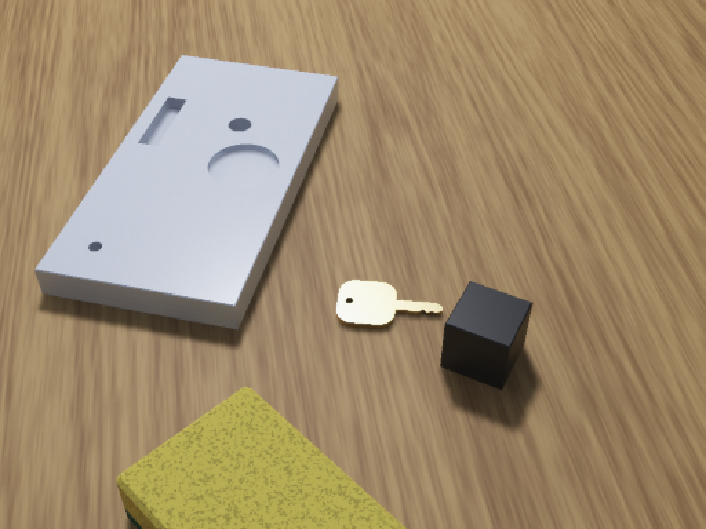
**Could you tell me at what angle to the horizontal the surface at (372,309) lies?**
0°

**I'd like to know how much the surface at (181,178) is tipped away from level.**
0°

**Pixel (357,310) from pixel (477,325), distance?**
7 cm

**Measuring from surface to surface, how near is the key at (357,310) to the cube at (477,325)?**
1 cm

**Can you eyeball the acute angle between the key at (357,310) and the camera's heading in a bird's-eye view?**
84°

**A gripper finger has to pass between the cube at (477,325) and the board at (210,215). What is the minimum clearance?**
10 cm

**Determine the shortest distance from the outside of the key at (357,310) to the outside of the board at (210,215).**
4 cm

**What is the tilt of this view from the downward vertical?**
46°

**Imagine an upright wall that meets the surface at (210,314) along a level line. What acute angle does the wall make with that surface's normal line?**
90°

